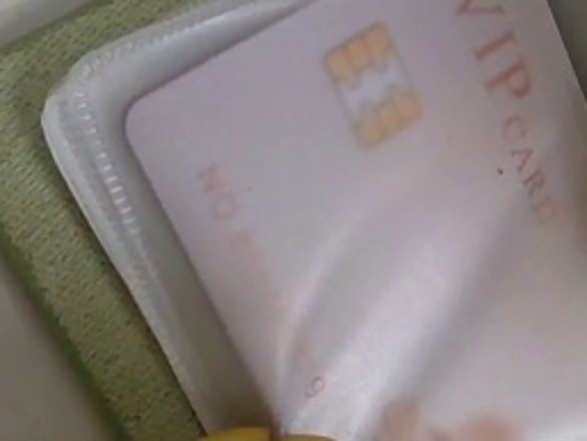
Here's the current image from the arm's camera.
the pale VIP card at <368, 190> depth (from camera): 96 millimeters
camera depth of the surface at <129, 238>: 88 millimeters
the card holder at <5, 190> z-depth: 85 millimeters
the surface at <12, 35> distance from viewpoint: 86 millimeters
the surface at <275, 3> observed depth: 93 millimeters
